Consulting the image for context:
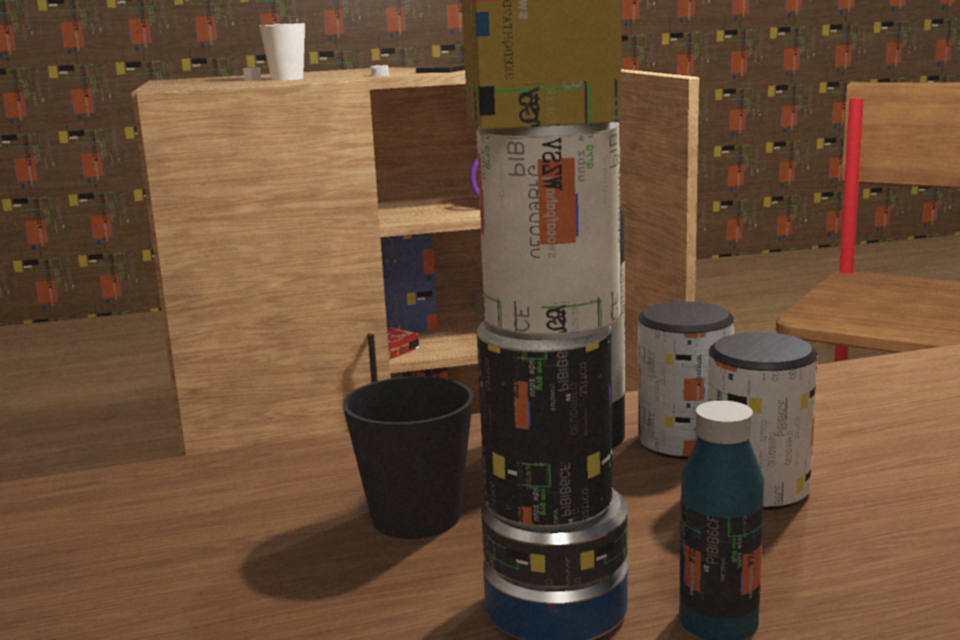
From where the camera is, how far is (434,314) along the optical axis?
1882mm

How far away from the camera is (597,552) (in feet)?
1.893

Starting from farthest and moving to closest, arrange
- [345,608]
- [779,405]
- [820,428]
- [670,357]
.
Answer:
[820,428] → [670,357] → [779,405] → [345,608]

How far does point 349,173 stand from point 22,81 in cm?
242.9

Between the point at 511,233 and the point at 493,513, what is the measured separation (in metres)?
0.169

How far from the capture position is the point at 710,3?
3.950 meters

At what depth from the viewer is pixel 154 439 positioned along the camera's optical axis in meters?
2.684

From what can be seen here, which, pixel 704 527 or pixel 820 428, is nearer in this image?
pixel 704 527

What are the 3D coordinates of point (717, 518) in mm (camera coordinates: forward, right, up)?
(566, 129, -108)

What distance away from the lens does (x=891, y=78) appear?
4.186 metres

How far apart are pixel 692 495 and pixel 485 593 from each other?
137 millimetres

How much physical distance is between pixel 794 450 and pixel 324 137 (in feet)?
3.414

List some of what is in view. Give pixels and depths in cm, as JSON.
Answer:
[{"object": "cup", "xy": [411, 454], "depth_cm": 68.7}, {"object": "can", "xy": [675, 371], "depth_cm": 79.6}]

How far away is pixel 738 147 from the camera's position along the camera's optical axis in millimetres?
4135

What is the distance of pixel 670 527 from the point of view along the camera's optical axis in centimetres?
71.6

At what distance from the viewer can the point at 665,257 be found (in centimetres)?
146.7

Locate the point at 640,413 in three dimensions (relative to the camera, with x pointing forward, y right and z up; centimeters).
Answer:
(83.5, 12.8, -7.5)

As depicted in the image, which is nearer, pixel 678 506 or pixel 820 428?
pixel 678 506
